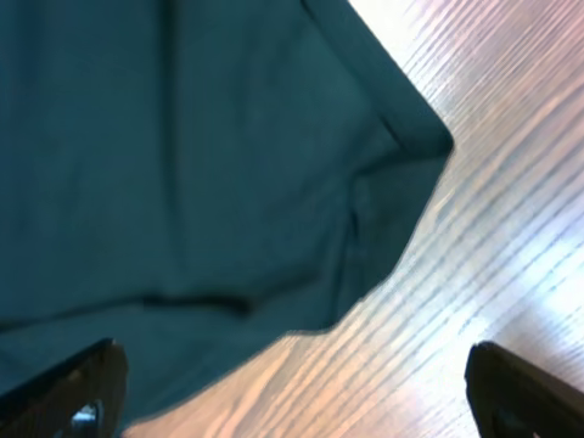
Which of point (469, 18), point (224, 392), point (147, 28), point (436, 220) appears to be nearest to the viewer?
point (469, 18)

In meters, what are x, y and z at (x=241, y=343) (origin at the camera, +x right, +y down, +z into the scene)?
(-0.041, 0.101, 0.320)

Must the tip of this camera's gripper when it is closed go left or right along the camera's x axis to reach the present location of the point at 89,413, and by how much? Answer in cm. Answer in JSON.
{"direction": "left", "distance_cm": 4.2}

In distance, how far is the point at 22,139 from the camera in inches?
13.04

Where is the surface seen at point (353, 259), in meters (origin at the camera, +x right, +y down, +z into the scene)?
(0.043, 0.029, 0.277)

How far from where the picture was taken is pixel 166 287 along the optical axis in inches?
12.88

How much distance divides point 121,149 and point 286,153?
0.441 feet

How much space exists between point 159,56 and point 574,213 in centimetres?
29.0

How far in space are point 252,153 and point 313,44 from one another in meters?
0.08

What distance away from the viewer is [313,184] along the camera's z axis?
0.27 meters

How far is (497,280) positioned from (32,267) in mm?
388

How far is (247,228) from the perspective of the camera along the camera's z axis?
294 millimetres

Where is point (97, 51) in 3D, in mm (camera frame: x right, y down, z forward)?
(-144, -124, 292)

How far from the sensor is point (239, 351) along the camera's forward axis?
322 mm

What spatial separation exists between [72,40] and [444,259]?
0.31m

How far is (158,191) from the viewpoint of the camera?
1.007ft

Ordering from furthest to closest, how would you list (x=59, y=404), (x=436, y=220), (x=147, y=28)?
(x=147, y=28) → (x=436, y=220) → (x=59, y=404)

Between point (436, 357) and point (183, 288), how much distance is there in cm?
20.0

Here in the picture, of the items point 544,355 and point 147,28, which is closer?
point 544,355

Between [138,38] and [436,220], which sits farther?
[138,38]

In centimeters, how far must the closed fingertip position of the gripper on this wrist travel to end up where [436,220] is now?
18.8

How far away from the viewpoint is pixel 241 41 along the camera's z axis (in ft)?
0.86

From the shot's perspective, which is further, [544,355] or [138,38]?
[138,38]

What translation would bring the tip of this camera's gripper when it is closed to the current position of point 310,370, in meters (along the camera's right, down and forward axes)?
(0.014, 0.084, 0.213)

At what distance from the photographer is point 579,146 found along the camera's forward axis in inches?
8.77

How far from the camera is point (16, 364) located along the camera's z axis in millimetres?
402

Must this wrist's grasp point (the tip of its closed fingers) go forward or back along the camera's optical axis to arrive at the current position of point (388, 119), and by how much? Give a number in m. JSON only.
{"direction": "forward", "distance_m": 0.153}
